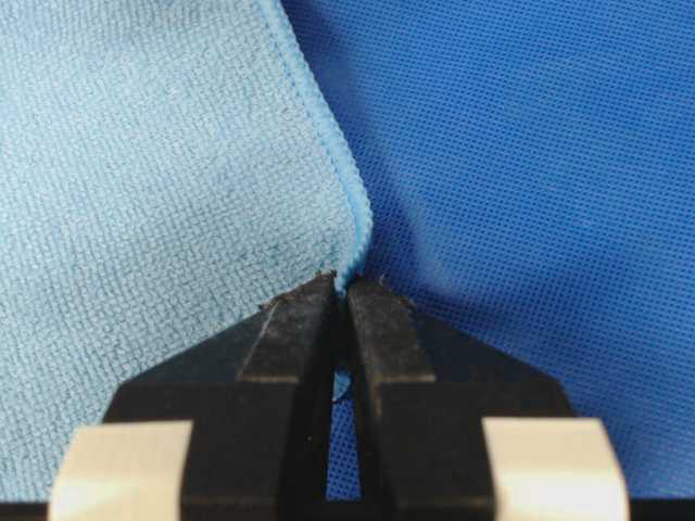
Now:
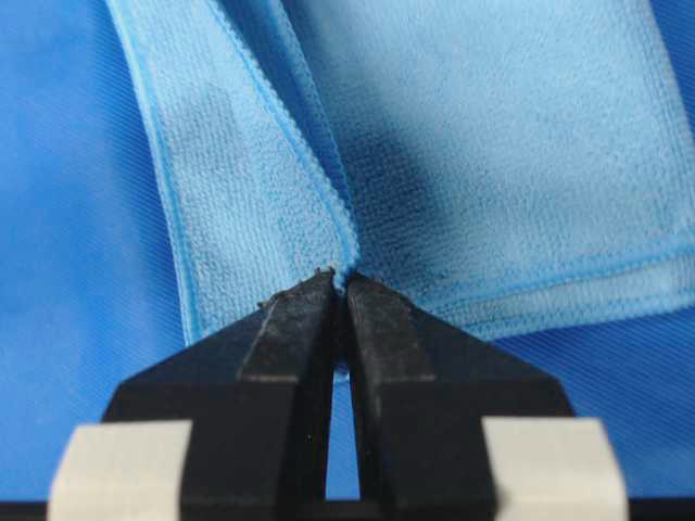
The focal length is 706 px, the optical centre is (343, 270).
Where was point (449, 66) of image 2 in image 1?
out of view
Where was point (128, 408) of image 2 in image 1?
on the gripper
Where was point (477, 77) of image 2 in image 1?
out of view
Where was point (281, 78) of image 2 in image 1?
out of view
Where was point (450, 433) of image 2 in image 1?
on the gripper
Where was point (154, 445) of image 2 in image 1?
on the gripper
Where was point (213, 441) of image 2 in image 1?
on the gripper
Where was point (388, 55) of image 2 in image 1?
out of view
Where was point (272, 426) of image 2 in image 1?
on the gripper
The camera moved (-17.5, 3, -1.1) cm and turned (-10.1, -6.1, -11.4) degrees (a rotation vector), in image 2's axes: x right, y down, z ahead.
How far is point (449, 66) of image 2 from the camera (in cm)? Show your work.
Same point in image 1: out of view, so can't triangulate
Depth ~ 18.2 cm
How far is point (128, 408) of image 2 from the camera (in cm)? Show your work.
Same point in image 1: it moves with the camera, so can't triangulate
Depth ~ 8.0 cm
